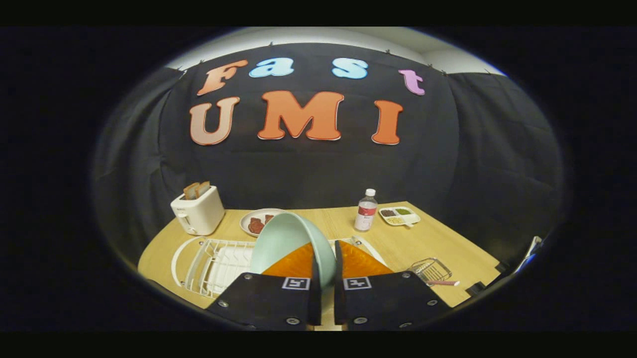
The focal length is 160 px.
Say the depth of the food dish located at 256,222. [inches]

It's about 21.4 in away.

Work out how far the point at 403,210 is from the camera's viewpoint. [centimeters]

Roughly 66.7 cm.

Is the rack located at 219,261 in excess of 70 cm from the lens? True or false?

False

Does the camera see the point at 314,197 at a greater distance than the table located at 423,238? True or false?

True

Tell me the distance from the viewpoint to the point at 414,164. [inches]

I'd say 30.2 in.

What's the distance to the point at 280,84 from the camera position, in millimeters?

It's about 539 mm away.

